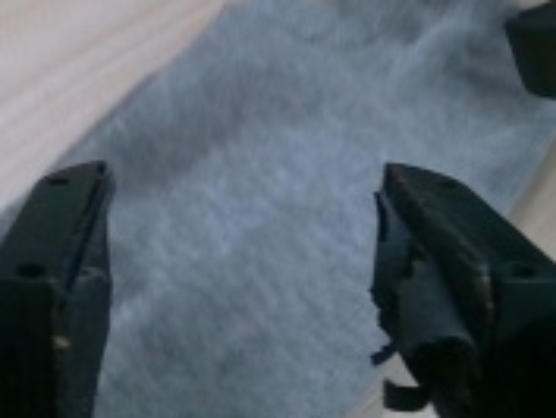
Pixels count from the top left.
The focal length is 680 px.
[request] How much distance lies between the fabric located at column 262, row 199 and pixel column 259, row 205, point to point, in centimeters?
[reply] 0.2 cm
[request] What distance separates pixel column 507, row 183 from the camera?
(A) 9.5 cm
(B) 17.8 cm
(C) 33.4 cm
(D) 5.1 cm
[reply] B
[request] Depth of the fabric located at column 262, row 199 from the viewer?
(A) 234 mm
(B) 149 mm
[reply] B
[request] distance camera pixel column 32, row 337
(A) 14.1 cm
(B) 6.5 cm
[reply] B
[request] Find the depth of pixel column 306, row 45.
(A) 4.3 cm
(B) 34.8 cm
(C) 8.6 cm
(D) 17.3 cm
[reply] D
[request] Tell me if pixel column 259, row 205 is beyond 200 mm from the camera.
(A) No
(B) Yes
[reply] A
